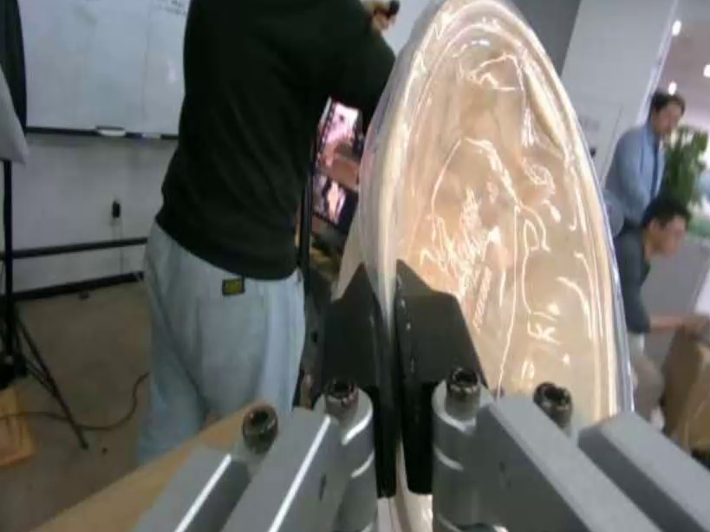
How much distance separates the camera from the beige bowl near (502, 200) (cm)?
20.2 cm.
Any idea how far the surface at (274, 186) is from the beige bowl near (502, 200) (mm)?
736 mm.
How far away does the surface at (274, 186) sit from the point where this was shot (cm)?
88.9 cm.
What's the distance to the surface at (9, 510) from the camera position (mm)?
1378 mm.
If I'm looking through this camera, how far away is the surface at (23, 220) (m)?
2.034 m.
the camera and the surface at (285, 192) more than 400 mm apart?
Yes.
